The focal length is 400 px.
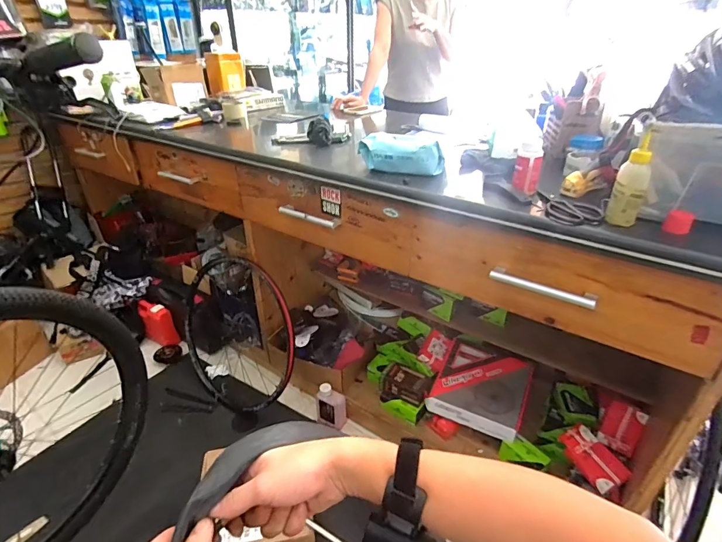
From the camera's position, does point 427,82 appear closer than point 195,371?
No

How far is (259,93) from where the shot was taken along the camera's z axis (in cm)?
168.2

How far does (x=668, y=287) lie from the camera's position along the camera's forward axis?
25.13 inches

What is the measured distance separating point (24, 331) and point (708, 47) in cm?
224.6

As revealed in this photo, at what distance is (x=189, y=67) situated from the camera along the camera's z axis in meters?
1.640

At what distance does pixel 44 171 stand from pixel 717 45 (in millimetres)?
2407

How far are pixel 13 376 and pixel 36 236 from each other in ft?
2.085

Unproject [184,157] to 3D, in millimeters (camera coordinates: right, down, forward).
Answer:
(-593, -380, 1342)

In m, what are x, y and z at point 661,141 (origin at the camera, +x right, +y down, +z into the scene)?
(0.454, -0.196, 0.603)

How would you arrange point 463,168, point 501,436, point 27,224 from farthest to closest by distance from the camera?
point 27,224, point 501,436, point 463,168

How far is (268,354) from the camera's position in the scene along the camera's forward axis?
147.4cm

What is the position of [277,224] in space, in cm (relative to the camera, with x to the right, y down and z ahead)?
(-24.7, -13.7, 117.7)

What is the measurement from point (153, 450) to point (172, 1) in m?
2.142

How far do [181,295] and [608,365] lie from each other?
1570mm

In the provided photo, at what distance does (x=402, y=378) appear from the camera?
1232 millimetres

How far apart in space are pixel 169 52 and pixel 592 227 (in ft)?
7.574

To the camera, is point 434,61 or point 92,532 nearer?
point 92,532

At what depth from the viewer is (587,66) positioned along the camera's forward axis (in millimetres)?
1865

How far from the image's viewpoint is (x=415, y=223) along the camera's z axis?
872 mm

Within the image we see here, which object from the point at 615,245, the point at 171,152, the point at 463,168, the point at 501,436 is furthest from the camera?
the point at 171,152

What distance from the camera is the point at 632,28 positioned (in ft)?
4.989

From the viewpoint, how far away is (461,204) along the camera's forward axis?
80.2 cm

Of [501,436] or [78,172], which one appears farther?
[78,172]
